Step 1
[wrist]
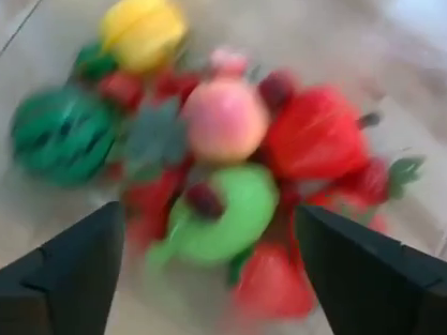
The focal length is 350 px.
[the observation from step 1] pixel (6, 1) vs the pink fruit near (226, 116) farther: Pixel (6, 1).
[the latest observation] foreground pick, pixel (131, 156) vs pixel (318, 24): Pixel (131, 156).
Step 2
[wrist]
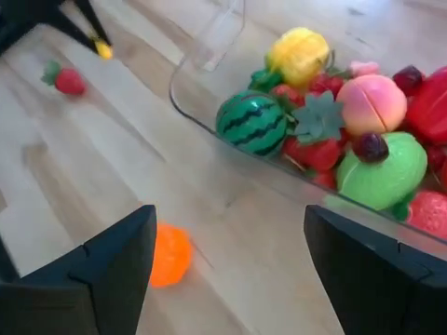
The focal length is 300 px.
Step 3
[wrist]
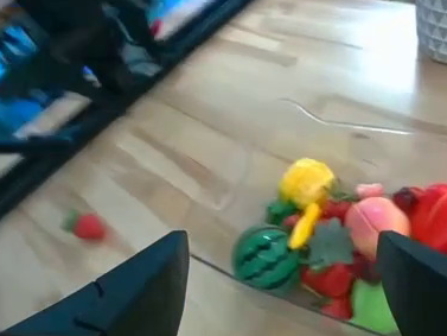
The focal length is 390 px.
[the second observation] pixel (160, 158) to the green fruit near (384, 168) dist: 20.3 centimetres.
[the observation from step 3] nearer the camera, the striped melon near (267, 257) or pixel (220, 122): The striped melon near (267, 257).
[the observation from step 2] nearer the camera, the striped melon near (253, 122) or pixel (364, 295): Pixel (364, 295).
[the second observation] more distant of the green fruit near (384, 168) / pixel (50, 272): The green fruit near (384, 168).
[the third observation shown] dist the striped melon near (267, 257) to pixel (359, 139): 19.7 centimetres.
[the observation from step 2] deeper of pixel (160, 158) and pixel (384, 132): Pixel (160, 158).
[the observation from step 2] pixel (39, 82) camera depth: 40.5 centimetres.
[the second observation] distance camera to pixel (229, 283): 25.4 centimetres.
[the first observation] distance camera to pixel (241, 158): 21.9 centimetres.
